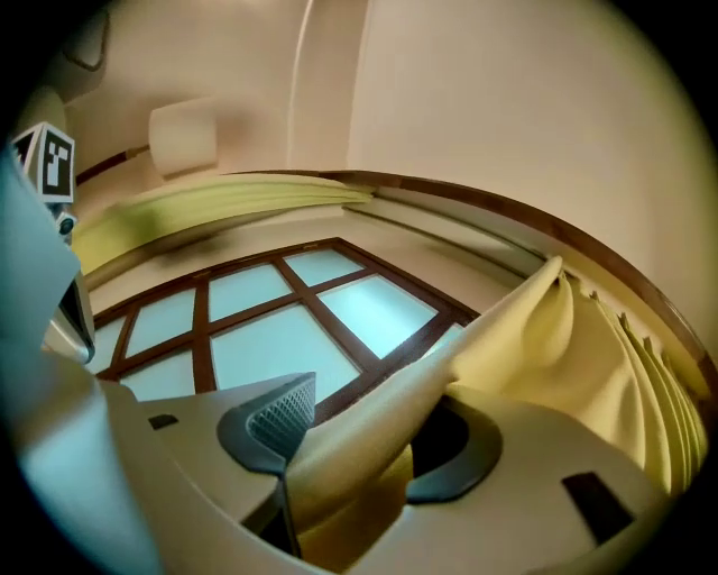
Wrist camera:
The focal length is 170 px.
### how far away is the surface at (422, 318) from the surface at (370, 256)
[inches]
about 12.5 in

### Range to the surface at (453, 229) (inches)?
about 27.6 in

### Judging from the image, how far is the surface at (377, 220) from the surface at (453, 229) (inches)?
about 18.7 in

### Which is farther out, the surface at (336, 279) or the surface at (377, 220)?
the surface at (377, 220)

### Camera distance of the surface at (467, 302) (inches)?
about 17.0 in

### nearer the camera? the surface at (422, 318) or the surface at (370, 256)
the surface at (422, 318)

### How much distance lies between the surface at (336, 279) and the surface at (467, 302), point to point (inches)?
about 15.1 in

